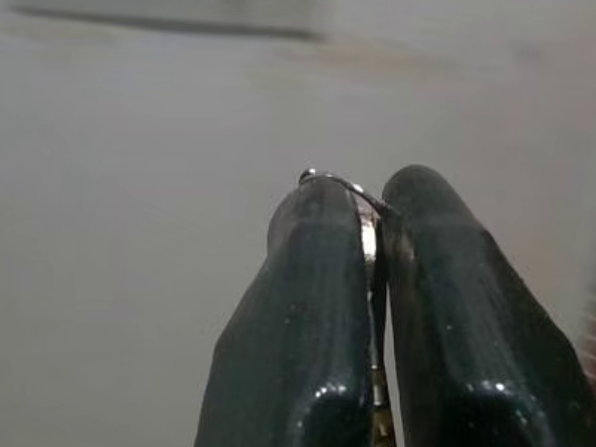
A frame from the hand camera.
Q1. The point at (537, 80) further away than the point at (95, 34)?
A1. no

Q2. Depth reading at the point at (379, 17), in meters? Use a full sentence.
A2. The point at (379, 17) appears at a camera distance of 0.494 m.

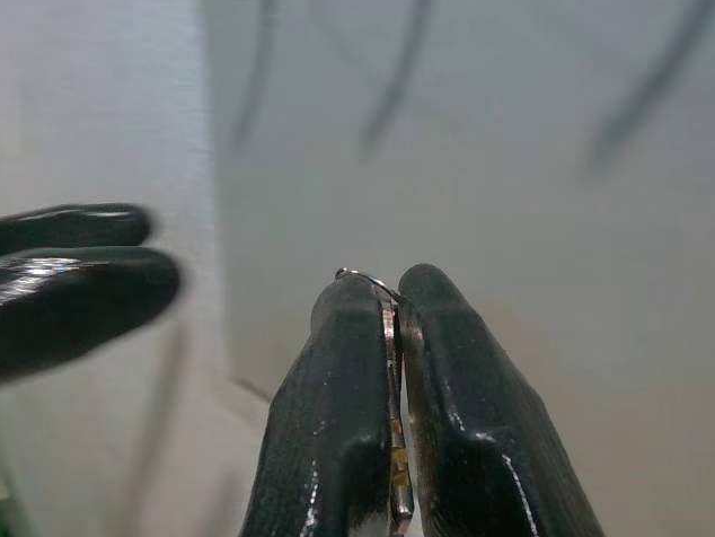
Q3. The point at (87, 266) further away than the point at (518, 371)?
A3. yes

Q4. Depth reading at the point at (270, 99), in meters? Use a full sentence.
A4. The point at (270, 99) appears at a camera distance of 0.140 m.

